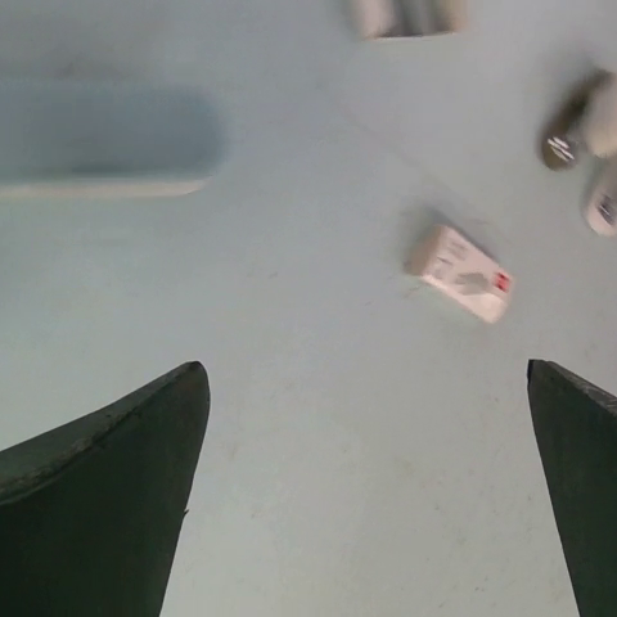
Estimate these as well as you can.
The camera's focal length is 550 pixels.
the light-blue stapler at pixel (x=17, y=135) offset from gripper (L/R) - left: 12.4 centimetres
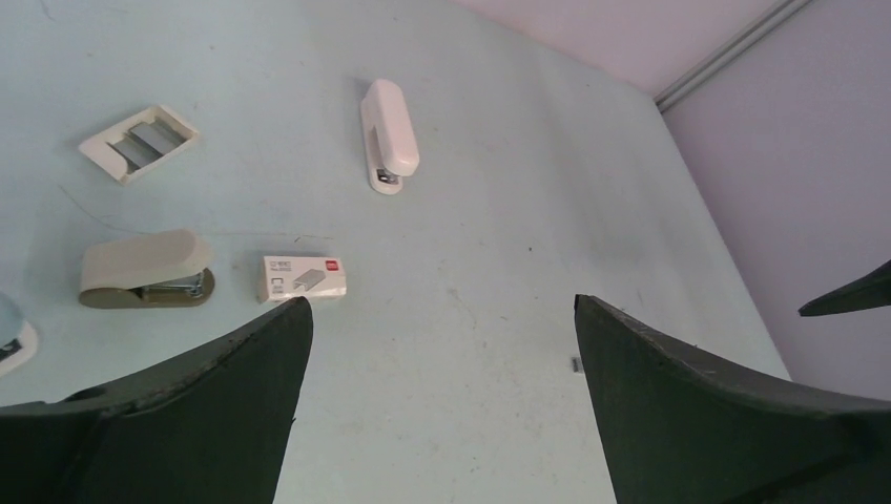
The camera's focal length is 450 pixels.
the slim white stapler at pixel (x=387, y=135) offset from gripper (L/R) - left: 4.8 centimetres
